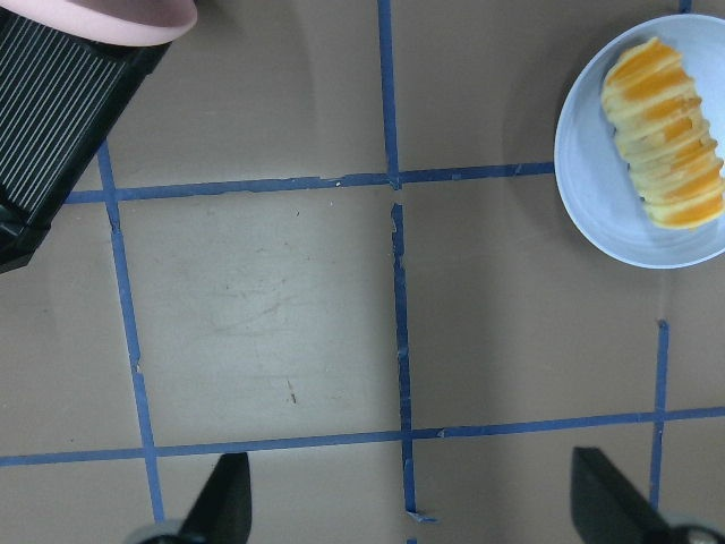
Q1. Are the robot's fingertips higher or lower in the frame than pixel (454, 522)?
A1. higher

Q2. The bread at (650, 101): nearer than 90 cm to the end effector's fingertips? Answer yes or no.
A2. yes

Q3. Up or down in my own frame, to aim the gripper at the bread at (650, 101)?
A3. up

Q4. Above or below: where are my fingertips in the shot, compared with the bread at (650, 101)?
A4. below

